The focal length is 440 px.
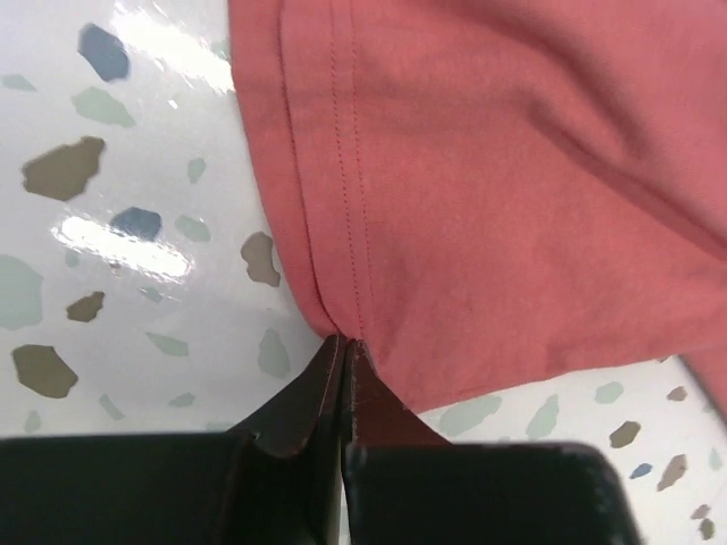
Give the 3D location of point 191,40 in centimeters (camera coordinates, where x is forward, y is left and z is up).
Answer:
(13.5, 5.5, 7.2)

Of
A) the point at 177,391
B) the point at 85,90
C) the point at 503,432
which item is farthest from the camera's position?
the point at 503,432

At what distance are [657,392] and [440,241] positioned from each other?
13.1 cm

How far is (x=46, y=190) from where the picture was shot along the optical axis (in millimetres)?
135

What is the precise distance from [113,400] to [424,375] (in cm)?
11.1

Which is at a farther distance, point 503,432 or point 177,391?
point 503,432

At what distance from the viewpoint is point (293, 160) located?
14.6 centimetres

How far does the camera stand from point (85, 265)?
0.14 meters

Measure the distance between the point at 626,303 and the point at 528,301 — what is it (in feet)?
0.14

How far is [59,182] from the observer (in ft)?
0.45

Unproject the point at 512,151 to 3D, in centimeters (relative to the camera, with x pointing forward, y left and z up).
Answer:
(15.7, -5.1, 4.4)

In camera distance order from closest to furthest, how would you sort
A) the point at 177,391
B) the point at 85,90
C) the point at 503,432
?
the point at 85,90, the point at 177,391, the point at 503,432

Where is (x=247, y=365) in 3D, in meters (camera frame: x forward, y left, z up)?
(0.159, 0.045, -0.032)

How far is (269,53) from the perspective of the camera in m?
0.14

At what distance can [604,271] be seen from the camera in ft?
0.56

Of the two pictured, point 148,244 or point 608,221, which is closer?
point 148,244

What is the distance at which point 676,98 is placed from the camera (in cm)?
15.1

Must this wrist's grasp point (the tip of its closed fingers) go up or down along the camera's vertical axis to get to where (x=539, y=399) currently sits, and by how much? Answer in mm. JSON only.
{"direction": "down", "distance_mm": 28}

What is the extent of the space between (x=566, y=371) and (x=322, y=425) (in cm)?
13.4

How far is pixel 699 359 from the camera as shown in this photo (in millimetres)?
193

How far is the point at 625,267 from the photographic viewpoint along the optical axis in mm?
171

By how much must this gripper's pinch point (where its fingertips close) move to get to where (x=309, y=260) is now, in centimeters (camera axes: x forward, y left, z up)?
(0.4, 1.3, 3.0)

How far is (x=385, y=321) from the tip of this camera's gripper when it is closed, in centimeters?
2.1

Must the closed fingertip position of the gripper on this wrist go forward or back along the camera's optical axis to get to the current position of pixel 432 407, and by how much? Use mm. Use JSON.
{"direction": "forward", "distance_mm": 25}

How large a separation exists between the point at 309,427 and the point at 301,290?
0.262 feet

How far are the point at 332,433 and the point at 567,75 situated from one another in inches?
5.44
